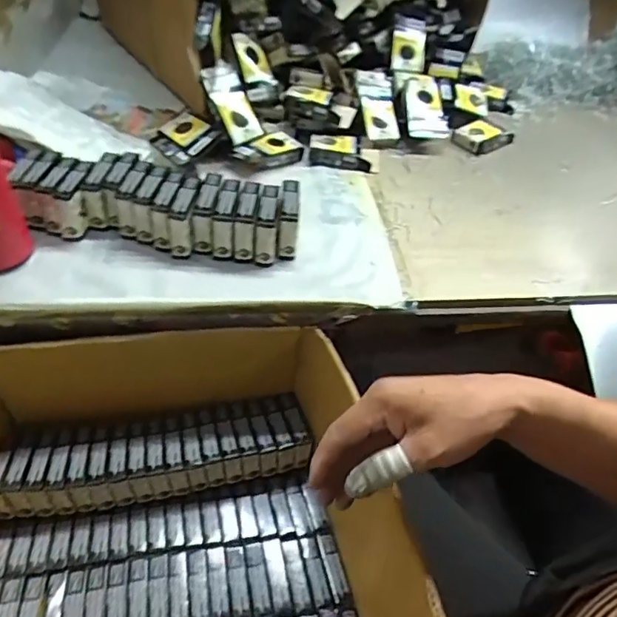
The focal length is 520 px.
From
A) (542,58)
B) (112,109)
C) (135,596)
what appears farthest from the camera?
(542,58)

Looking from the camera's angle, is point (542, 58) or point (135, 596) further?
point (542, 58)

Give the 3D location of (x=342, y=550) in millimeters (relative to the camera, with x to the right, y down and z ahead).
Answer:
(35, 249, 531)

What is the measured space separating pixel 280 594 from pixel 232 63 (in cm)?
64.4

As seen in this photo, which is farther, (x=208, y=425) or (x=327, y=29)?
(x=327, y=29)

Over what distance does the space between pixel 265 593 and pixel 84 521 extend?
0.20 m

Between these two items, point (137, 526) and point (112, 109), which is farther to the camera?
point (112, 109)

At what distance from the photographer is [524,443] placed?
36.2 centimetres

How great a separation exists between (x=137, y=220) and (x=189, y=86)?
0.29 m

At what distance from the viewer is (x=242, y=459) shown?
571 millimetres

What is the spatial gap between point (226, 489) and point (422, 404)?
335 mm

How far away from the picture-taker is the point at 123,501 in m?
0.55

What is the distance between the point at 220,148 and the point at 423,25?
17.91 inches

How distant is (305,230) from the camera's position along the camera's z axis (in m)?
0.59

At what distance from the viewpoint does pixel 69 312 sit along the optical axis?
1.575 feet

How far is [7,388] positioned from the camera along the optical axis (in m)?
0.51

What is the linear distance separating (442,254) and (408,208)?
0.10m

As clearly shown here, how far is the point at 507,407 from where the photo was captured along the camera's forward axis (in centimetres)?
32.8

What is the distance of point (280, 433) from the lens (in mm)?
578

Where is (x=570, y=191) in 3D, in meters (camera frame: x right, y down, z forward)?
(0.393, -0.176, 0.773)

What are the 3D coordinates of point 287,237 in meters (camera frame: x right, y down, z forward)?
(-0.022, -0.075, 0.546)

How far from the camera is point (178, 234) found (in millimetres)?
526

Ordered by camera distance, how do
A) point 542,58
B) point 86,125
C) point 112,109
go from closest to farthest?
point 86,125
point 112,109
point 542,58
